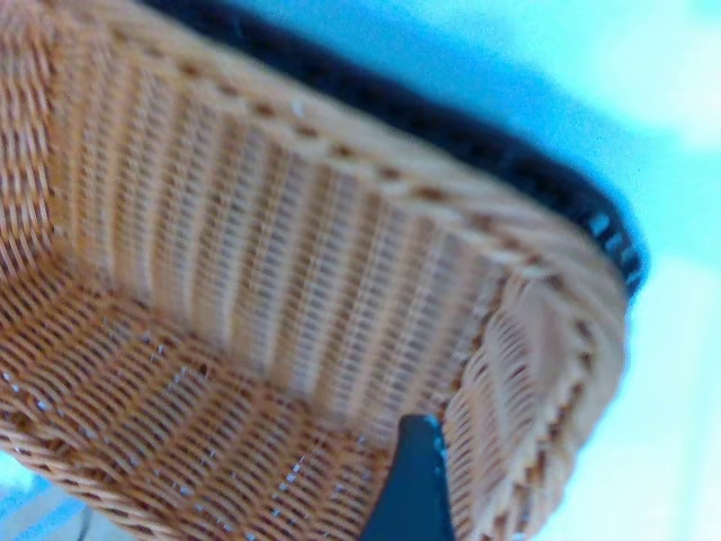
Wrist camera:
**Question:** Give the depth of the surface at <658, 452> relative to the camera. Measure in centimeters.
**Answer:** Looks like 32.8 centimeters.

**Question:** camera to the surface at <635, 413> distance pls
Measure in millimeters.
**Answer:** 322 millimeters, roughly.

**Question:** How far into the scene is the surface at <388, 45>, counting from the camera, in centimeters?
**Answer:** 30.4 centimeters, roughly.

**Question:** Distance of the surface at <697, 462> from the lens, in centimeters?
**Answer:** About 32.3 centimeters.

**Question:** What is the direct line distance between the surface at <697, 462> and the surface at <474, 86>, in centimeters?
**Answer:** I get 20.2 centimeters.

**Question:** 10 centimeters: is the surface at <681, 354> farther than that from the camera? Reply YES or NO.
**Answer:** YES

